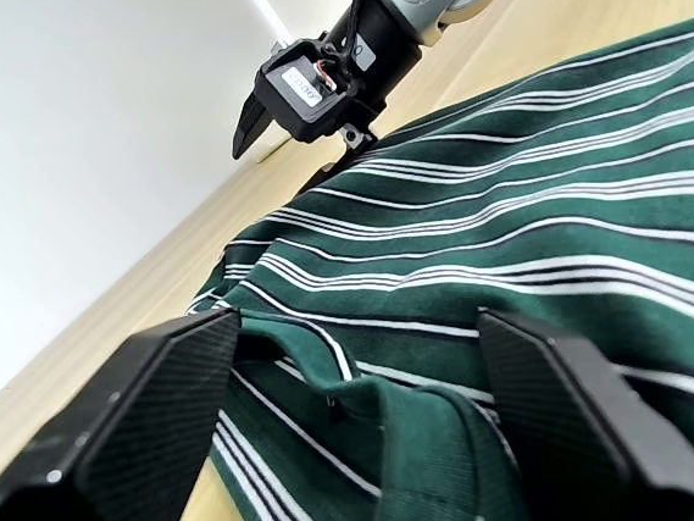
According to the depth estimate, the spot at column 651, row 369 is 0.072 m from the camera.
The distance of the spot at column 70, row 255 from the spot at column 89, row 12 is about 0.428 m.
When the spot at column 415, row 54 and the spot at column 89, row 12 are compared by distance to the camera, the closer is the spot at column 415, row 54.
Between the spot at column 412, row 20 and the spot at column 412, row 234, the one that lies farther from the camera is the spot at column 412, row 20.
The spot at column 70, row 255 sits 0.622 m from the camera.
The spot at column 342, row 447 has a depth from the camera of 0.117 m.
